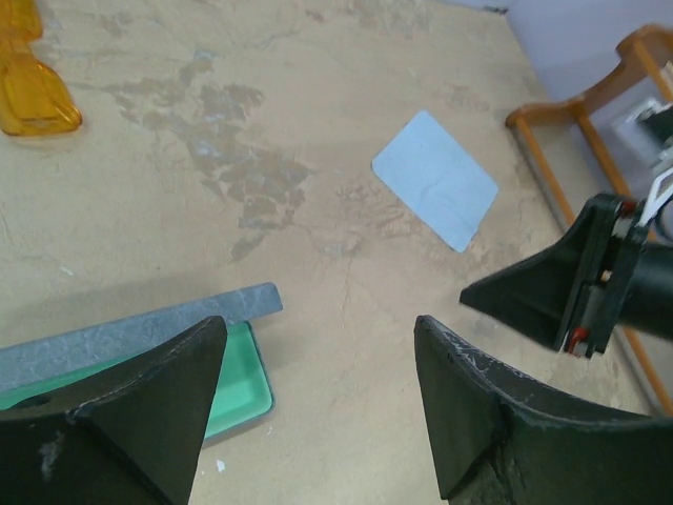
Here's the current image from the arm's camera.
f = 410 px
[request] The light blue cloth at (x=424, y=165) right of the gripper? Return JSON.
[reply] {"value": true}
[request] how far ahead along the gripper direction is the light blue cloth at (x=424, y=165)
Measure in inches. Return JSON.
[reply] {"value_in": 11.7}
